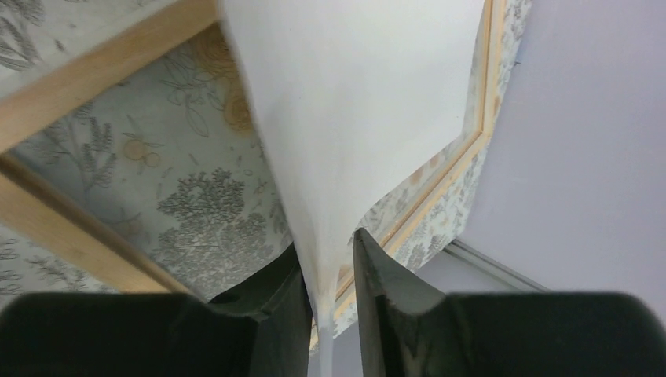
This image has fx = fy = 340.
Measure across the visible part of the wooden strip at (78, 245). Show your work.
Real span ≈ 2.5 cm
Opposite edges: (67, 260), (97, 220)
Span in pixels = √((97 − 67)² + (260 − 220)²) = 50 px
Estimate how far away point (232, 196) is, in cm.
23.6
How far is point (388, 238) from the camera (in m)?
0.42
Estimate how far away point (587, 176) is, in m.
0.49
